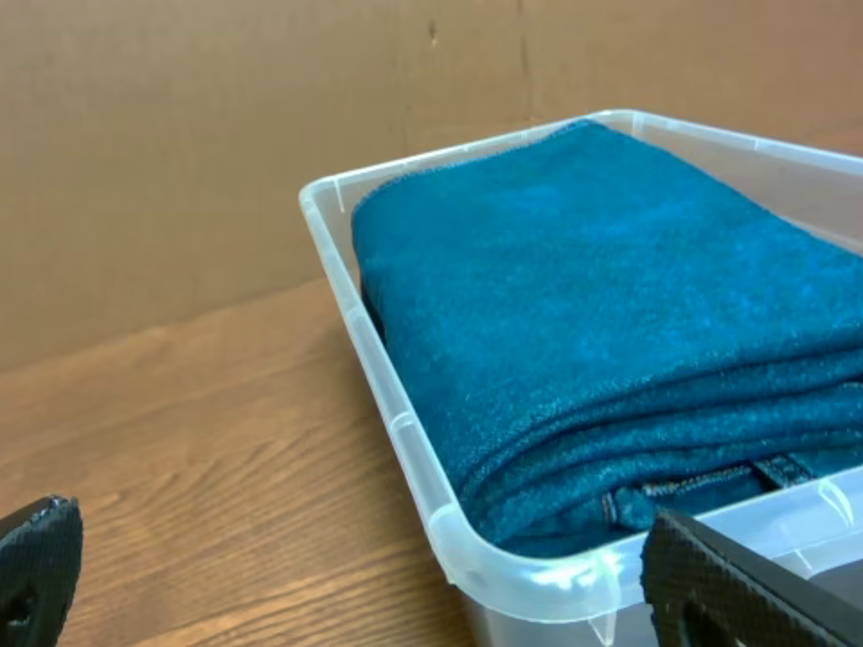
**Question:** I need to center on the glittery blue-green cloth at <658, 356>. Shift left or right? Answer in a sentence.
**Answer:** In this image, the glittery blue-green cloth at <658, 356> sits on the gripper's right.

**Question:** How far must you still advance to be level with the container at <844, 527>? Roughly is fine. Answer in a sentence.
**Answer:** The approach-axis offset between the TCP and the container at <844, 527> is 1 inch.

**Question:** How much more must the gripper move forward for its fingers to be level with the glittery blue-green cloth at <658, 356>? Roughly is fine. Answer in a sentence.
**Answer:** In the gripper's forward direction, the gap from the tips to the glittery blue-green cloth at <658, 356> measures 4 inches.

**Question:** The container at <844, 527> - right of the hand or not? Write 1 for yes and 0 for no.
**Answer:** 1

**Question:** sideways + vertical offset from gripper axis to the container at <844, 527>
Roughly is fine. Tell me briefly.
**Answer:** You'd move 4 inches right and 1 inch down.

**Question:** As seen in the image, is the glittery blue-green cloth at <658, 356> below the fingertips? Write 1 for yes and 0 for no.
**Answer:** 0.

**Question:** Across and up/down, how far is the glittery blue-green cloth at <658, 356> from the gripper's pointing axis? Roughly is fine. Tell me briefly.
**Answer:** Shift 4 inches right and 1 inch down.

